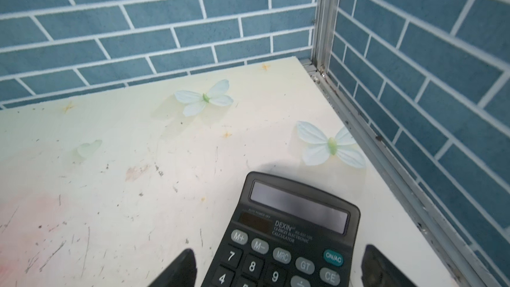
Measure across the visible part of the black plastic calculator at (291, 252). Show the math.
Actual size ≈ 12.1 cm
Endpoints: (221, 241), (351, 263)
Apparent size = √((351 − 221)² + (263 − 241)²) = 132 px
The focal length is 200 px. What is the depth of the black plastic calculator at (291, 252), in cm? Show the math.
Distance = focal length × actual size ÷ apparent size = 200 × 12.1 ÷ 132 = 18.3 cm
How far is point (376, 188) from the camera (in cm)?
24.7
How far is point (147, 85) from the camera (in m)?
0.405
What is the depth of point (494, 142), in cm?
19.5
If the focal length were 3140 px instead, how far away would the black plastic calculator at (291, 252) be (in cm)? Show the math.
Distance = focal length × actual size ÷ apparent size = 3140 × 12.1 ÷ 132 = 287.8 cm
